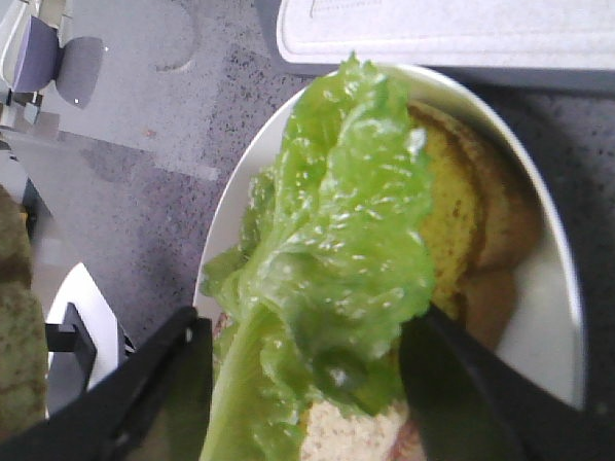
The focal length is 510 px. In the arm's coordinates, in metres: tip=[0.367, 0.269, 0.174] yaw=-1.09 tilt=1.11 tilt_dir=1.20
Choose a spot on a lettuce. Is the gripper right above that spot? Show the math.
Lettuce: at (329, 268)
Spot straight below the gripper: (305, 341)
Gap right in the picture ≈ 0.015 m
Gap up in the picture ≈ 0.014 m
Picture right, in the arm's axes = (cos(yaw), sin(yaw)) = (cos(-1.09), sin(-1.09)) = (0.462, -0.887)
Picture up, in the arm's axes = (-sin(yaw), cos(yaw)) = (0.887, 0.462)
Move = gap right × picture right + gap up × picture up = 0.015 × (0.462, -0.887) + 0.014 × (0.887, 0.462) = (0.019, -0.007) m
New position = tip + move = (0.367, 0.269) + (0.019, -0.007) = (0.386, 0.262) m
Length of the move = √(0.019² + (-0.007)²) = 0.02025 m
Lined up (within 0.02 m)? 0.02025 ≥ 0.02, so no
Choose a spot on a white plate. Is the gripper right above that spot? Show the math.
White plate: at (541, 345)
Spot straight below the gripper: (305, 341)
Gap right in the picture ≈ 0.027 m
Gap up in the picture ≈ 0.000 m
Picture right, in the arm's axes = (cos(yaw), sin(yaw)) = (cos(-1.09), sin(-1.09)) = (0.462, -0.887)
Picture up, in the arm's axes = (-sin(yaw), cos(yaw)) = (0.887, 0.462)
Move = gap right × picture right + gap up × picture up = 0.027 × (0.462, -0.887) + 0.000 × (0.887, 0.462) = (0.012, -0.024) m
New position = tip + move = (0.367, 0.269) + (0.012, -0.024) = (0.379, 0.245) m
Length of the move = √(0.012² + (-0.024)²) = 0.027 m
Lined up (within 0.02 m)? 0.027 ≥ 0.02, so no
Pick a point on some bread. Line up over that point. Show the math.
Bread: at (6, 347)
Spot straight below the gripper: (305, 341)
Gap right in the picture ≈ -0.089 m
Gap up in the picture ≈ 0.005 m
Picture right, in the arm's axes = (cos(yaw), sin(yaw)) = (cos(-1.09), sin(-1.09)) = (0.462, -0.887)
Picture up, in the arm's axes = (-sin(yaw), cos(yaw)) = (0.887, 0.462)
Move = gap right × picture right + gap up × picture up = -0.089 × (0.462, -0.887) + 0.005 × (0.887, 0.462) = (-0.037, 0.081) m
New position = tip + move = (0.367, 0.269) + (-0.037, 0.081) = (0.330, 0.350) m
Length of the move = √((-0.037)² + 0.081²) = 0.089 m
Lined up before the move (within 0.02 m)? 0.089 ≥ 0.02, so no
